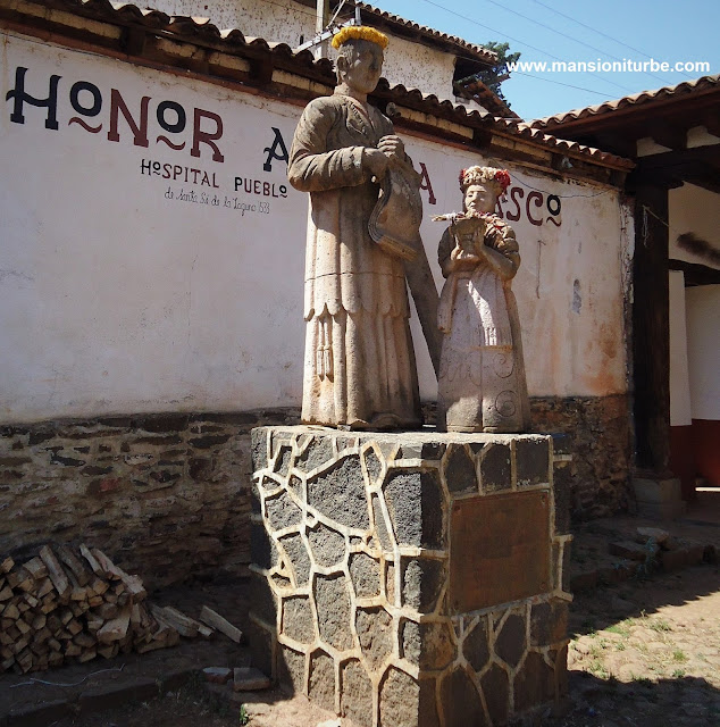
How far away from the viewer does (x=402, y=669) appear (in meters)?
3.04

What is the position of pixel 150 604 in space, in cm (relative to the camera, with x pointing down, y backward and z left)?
(158, -469, 137)

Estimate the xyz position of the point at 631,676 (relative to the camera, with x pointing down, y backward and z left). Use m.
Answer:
(1.77, -4.06, -1.54)

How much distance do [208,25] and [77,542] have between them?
3811 mm

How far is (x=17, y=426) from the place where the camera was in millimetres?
4684

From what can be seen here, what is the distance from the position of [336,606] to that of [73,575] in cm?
184

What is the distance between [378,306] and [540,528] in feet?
4.46

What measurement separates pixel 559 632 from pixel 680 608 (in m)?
2.50

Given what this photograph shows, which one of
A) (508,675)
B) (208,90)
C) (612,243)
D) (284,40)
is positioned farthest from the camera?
(284,40)

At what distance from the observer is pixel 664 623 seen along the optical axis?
5.08 metres

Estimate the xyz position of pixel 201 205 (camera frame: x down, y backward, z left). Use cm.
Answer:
(-123, -555, 123)

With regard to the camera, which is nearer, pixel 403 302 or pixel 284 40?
pixel 403 302

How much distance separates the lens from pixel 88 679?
12.3ft

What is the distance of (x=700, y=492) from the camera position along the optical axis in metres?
10.1

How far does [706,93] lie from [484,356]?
16.9 ft

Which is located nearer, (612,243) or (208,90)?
(208,90)

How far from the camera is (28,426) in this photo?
4.72 m

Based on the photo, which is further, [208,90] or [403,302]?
[208,90]

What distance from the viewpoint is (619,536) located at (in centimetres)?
716

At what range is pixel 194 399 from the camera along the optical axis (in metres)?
5.46

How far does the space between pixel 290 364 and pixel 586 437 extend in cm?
395

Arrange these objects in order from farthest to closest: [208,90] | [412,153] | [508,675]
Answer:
1. [412,153]
2. [208,90]
3. [508,675]

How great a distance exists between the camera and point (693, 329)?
10570 mm
